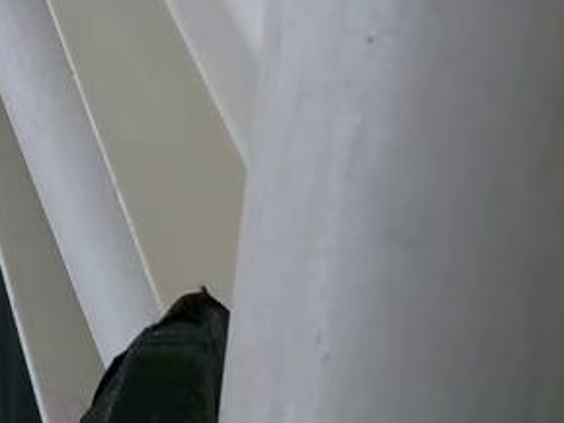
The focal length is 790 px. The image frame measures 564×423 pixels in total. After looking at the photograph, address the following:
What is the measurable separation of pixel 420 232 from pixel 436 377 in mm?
11

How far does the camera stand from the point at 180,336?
0.083m

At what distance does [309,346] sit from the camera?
0.061m

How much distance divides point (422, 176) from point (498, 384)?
0.016 m

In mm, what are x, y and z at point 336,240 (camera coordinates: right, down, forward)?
(4, 2, 60)

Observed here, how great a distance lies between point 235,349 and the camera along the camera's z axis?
0.068 meters

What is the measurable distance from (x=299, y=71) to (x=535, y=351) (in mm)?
28

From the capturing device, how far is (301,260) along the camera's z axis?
0.204 ft

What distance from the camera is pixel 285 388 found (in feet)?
0.201

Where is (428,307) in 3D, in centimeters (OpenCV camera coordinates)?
(1.1, 0.7, 5.7)

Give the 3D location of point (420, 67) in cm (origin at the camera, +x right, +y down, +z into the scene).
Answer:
(1.0, -1.1, 5.9)

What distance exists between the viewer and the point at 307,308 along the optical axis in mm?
61

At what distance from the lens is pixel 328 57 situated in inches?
2.45

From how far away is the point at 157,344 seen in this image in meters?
0.081

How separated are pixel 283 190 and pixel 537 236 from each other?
20 millimetres

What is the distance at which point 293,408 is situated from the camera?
6.0 cm

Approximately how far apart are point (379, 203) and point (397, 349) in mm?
11
